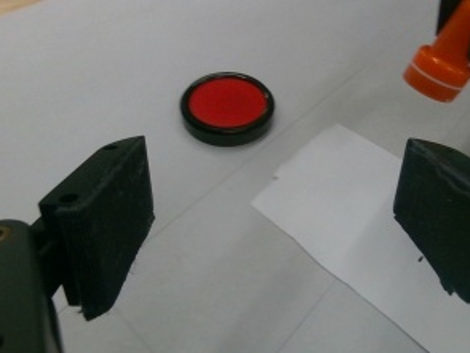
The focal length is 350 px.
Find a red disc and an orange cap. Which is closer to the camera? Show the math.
Red disc: at (229, 101), depth ~ 25.4 cm
Orange cap: at (438, 74), depth ~ 14.7 cm
Depths: 14.7 < 25.4
Answer: orange cap
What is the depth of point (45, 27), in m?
0.325
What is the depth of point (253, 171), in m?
0.231
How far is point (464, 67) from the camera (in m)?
0.146
